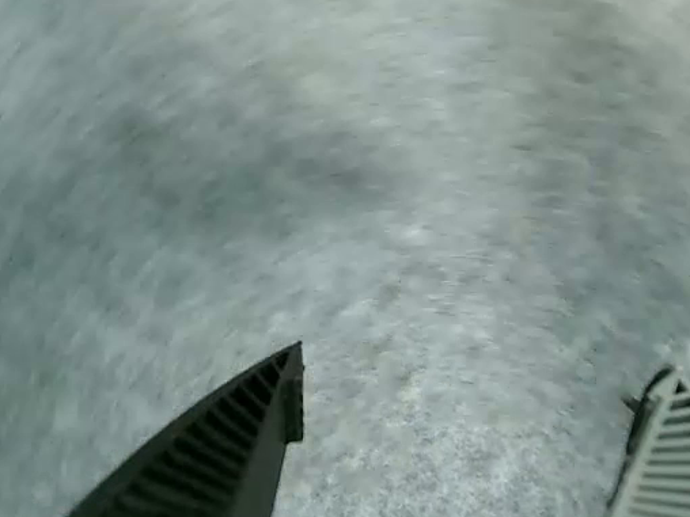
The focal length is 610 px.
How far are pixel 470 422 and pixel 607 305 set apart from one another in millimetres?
64

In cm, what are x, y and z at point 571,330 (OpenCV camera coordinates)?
(7.8, 2.5, 21.2)

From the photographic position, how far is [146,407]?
19.8cm

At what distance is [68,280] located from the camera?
207mm

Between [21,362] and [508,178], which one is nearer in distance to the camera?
[21,362]

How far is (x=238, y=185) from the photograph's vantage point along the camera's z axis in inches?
8.58

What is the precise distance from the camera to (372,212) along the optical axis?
0.218 m

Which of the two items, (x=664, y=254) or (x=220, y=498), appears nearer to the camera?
(x=220, y=498)

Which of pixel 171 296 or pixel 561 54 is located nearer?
pixel 171 296

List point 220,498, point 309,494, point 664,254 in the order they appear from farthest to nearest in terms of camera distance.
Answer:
point 664,254 → point 309,494 → point 220,498

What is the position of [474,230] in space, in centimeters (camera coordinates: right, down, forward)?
(4.6, -1.0, 21.9)

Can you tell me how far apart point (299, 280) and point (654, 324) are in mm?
124

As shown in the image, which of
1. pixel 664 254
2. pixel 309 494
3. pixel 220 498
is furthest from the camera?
pixel 664 254

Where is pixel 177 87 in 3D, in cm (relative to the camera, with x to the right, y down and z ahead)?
(-6.1, -6.2, 22.5)

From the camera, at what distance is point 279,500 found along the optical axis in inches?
7.63

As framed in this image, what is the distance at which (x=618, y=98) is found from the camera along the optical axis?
0.772 feet

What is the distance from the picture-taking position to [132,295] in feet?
0.678

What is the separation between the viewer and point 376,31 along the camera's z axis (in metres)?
0.236

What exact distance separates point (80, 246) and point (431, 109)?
13.4 cm

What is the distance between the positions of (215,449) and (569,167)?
0.582ft

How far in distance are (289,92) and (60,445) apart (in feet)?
0.472

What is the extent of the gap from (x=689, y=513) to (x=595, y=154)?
0.569 ft

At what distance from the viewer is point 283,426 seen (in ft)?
0.388
